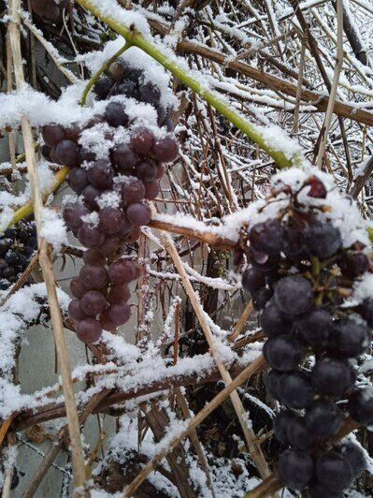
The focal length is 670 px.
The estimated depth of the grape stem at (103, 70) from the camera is thirty-six centimetres.
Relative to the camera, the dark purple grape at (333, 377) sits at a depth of twenty-nine centimetres.
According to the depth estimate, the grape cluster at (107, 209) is thirty-three centimetres from the camera.
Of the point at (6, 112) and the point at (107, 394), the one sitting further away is the point at (107, 394).
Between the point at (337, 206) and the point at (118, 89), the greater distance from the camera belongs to the point at (118, 89).
